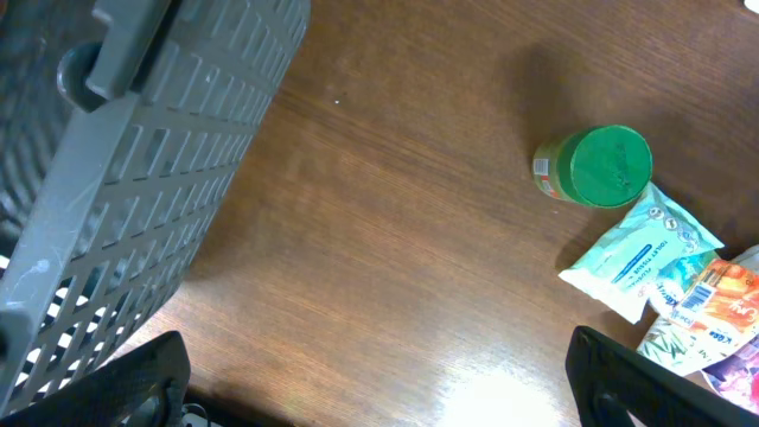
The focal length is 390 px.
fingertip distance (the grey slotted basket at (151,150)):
14.5 cm.
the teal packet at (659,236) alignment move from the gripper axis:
Right: 25.4 cm, then down: 9.9 cm.
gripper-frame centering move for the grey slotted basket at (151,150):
Left: 10.4 cm, then up: 2.2 cm.
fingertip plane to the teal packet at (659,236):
23.3 cm.
